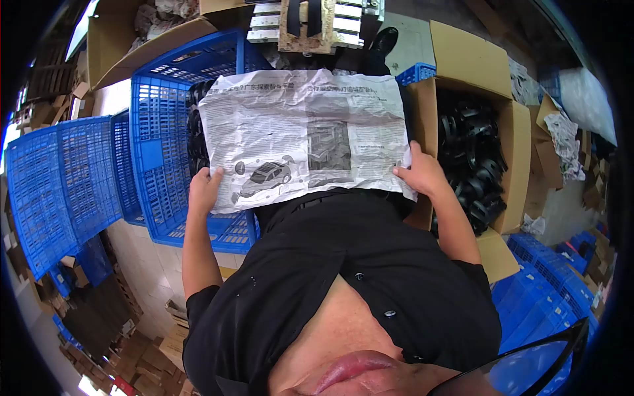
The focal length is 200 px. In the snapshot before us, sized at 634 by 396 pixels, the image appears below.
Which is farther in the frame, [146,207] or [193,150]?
[193,150]

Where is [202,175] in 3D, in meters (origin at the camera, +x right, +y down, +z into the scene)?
(-0.280, -0.065, 0.462)

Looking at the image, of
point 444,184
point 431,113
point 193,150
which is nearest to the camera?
point 444,184

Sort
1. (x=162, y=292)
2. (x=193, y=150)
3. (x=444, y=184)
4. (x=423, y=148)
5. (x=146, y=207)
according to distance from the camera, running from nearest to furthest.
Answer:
(x=444, y=184), (x=423, y=148), (x=146, y=207), (x=193, y=150), (x=162, y=292)

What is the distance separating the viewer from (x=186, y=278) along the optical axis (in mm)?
361

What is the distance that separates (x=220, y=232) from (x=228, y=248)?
117 millimetres

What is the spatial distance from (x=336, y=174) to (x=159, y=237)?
0.702m

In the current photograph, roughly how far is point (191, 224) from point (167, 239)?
346 millimetres

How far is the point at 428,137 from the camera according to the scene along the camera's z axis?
0.468 m

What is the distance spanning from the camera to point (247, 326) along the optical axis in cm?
17.6

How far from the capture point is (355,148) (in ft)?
1.510

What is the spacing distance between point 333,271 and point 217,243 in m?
0.498

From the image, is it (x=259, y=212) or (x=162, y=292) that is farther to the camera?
(x=162, y=292)

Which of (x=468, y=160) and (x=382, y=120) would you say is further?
(x=468, y=160)

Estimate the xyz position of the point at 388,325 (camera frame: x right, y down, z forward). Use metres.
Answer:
(0.071, 0.117, 0.155)

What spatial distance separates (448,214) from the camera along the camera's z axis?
1.116 ft

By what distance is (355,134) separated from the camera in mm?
470

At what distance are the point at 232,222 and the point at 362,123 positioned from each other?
1.914 ft

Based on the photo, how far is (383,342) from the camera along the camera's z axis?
0.487ft

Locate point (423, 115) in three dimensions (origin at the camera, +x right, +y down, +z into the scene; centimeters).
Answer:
(30.6, -23.6, 46.5)

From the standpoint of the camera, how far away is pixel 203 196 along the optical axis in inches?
16.90

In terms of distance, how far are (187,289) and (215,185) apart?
0.258 m

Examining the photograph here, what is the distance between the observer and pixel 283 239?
0.284 metres
